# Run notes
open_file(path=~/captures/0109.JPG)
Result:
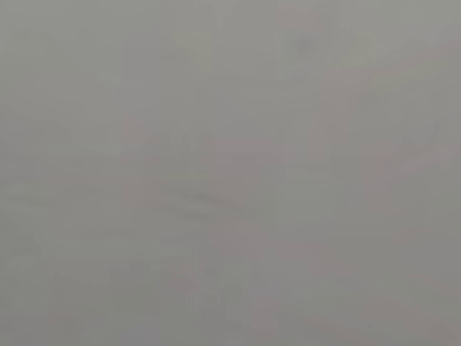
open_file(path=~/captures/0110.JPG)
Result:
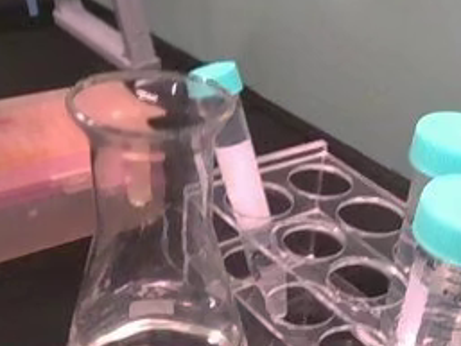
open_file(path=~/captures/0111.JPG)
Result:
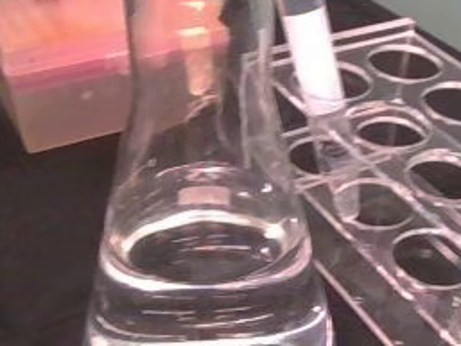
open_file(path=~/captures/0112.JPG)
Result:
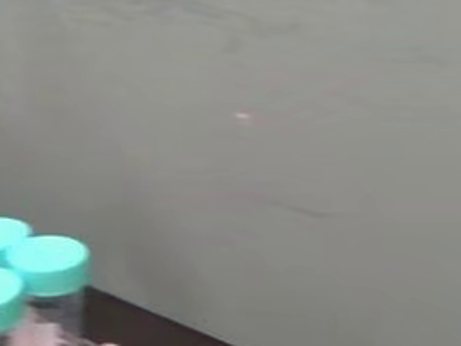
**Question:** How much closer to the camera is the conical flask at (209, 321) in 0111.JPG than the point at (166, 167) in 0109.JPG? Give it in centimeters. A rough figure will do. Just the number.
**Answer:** 44

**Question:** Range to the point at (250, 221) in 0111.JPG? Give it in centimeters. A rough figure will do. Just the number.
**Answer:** 19

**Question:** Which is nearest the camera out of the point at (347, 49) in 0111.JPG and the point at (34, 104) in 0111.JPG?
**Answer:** point at (347, 49) in 0111.JPG

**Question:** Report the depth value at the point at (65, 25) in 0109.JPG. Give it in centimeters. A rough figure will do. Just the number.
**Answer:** 63

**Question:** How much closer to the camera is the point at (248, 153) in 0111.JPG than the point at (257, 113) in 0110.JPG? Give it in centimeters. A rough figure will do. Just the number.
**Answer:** 39

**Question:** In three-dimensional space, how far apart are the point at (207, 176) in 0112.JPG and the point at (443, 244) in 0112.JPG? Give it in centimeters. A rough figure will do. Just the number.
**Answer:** 28

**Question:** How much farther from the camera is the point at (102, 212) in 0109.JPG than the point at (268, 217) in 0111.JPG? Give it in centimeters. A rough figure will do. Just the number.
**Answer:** 45

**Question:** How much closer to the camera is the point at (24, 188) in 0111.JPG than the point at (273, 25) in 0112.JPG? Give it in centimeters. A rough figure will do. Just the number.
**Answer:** 38

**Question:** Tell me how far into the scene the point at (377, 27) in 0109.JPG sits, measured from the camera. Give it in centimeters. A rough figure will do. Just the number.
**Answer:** 63

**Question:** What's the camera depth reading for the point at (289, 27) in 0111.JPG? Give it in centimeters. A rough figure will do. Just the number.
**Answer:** 26

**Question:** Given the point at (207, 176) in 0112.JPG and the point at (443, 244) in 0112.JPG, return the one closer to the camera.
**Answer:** point at (443, 244) in 0112.JPG

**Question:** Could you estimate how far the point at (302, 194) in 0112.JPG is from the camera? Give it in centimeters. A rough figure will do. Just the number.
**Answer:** 74

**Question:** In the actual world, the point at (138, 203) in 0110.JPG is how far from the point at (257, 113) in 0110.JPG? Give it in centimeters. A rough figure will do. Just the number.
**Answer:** 38

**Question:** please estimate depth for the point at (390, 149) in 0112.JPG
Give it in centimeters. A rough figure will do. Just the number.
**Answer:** 66

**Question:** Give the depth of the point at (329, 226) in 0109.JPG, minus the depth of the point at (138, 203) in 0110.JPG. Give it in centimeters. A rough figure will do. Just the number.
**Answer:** 45

